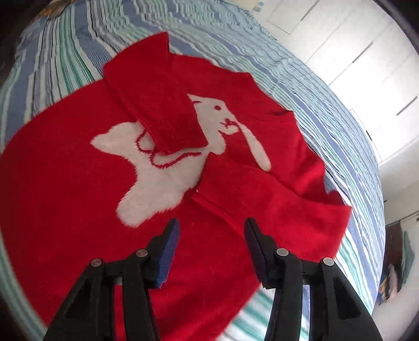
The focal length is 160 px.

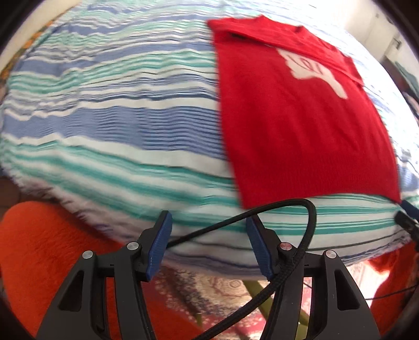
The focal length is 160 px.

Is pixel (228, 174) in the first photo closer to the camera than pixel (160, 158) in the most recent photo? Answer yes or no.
No.
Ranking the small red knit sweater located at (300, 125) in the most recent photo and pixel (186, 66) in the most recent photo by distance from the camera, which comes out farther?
Pixel (186, 66) in the most recent photo.
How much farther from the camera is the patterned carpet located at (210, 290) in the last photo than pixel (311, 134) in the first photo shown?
15.4 cm.
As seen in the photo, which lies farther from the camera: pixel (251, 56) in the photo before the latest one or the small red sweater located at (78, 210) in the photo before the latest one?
Pixel (251, 56) in the photo before the latest one.
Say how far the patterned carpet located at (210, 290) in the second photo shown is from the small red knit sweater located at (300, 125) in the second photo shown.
About 58.4 cm.
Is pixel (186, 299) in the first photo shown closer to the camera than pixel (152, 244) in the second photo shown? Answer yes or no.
No.
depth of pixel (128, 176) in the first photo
About 13.1 cm.
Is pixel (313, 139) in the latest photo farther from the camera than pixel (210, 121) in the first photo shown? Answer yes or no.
No.
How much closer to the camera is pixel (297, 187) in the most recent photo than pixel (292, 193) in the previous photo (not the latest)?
6.1 cm.
